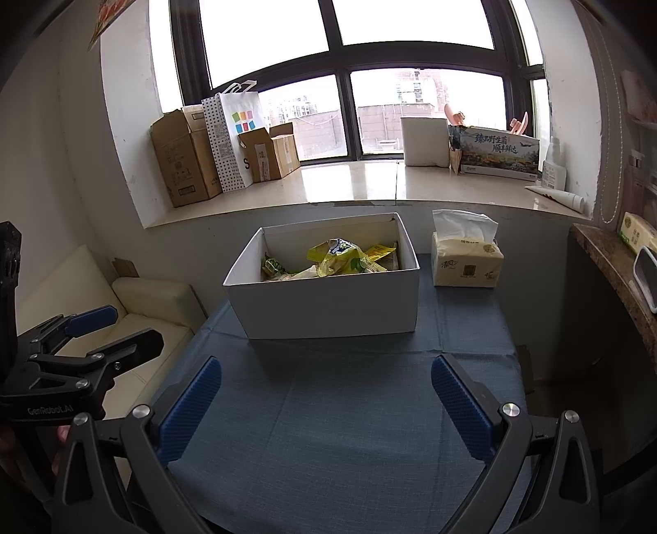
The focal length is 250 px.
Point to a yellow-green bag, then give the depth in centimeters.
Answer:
[341,257], 34.5 centimeters

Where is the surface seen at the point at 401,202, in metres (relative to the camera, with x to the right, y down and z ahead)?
(0.167, -0.178, 0.509)

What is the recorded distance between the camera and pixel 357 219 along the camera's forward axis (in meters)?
0.486

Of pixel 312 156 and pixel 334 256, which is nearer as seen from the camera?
pixel 334 256

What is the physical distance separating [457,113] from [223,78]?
3.526ft

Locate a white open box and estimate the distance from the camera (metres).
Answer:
(329,306), 0.361 metres

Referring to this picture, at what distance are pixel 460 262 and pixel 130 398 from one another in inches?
40.52

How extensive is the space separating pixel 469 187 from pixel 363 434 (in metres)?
0.608

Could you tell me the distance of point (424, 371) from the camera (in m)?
0.319

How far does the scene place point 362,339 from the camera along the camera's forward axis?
0.389 metres

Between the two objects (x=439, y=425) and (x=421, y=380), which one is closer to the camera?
(x=439, y=425)

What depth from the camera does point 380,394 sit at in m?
0.306

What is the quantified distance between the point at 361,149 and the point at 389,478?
3.598ft

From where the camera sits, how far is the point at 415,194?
0.530 meters

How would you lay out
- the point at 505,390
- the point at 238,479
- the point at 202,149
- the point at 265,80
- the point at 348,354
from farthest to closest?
the point at 265,80, the point at 202,149, the point at 348,354, the point at 505,390, the point at 238,479

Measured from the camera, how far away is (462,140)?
0.600 meters

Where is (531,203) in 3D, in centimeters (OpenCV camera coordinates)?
(49.9, -19.4, 43.2)

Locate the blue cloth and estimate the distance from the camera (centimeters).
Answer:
[329,419], 28.9 centimeters

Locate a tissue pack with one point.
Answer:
(466, 257)

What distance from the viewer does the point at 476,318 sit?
0.372 metres

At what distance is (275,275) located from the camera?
0.509m
